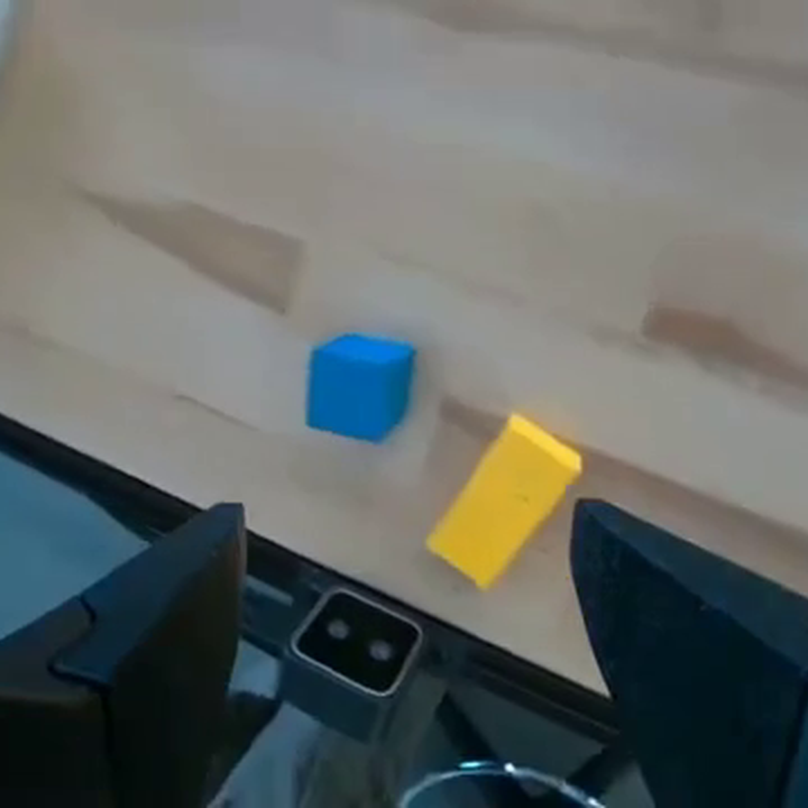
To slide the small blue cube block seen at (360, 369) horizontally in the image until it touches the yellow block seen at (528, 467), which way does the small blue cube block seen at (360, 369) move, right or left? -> right
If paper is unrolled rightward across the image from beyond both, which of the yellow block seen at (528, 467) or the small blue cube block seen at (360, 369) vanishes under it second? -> the yellow block
